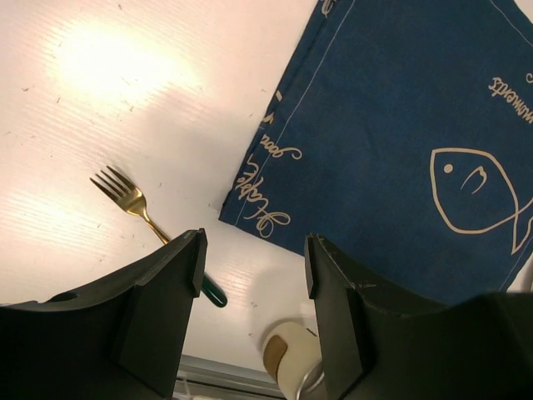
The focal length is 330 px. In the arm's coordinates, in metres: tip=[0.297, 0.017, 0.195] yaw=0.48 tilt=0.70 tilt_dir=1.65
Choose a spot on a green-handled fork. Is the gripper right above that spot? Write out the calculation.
Green-handled fork: at (119, 187)
Where the gripper would land: (203, 176)
Offset right in the image ≈ -0.078 m
Offset up in the image ≈ -0.007 m
Image right, in the arm's axes = (cos(yaw), sin(yaw)) = (cos(0.48), sin(0.48)) = (0.887, 0.462)
Image up, in the arm's axes = (-sin(yaw), cos(yaw)) = (-0.462, 0.887)
Move = offset right × image right + offset up × image up = -0.078 × (0.887, 0.462) + (-0.007) × (-0.462, 0.887) = (-0.066, -0.042) m
New position = tip + move = (0.297, 0.017) + (-0.066, -0.042) = (0.231, -0.025) m
Length of the move = √((-0.066)² + (-0.042)²) = 0.078 m
Lined up (within 0.02 m)? 0.078 ≥ 0.02, so no
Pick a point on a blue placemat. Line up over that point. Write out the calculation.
Blue placemat: at (391, 147)
Where the gripper would land: (203, 176)
Offset right in the image ≈ 0.212 m
Offset up in the image ≈ 0.024 m
Image right, in the arm's axes = (cos(yaw), sin(yaw)) = (cos(0.48), sin(0.48)) = (0.887, 0.462)
Image up, in the arm's axes = (-sin(yaw), cos(yaw)) = (-0.462, 0.887)
Move = offset right × image right + offset up × image up = 0.212 × (0.887, 0.462) + 0.024 × (-0.462, 0.887) = (0.177, 0.119) m
New position = tip + move = (0.297, 0.017) + (0.177, 0.119) = (0.474, 0.136) m
Length of the move = √(0.177² + 0.119²) = 0.213 m
Lined up already (within 0.02 m)? 0.213 ≥ 0.02, so no
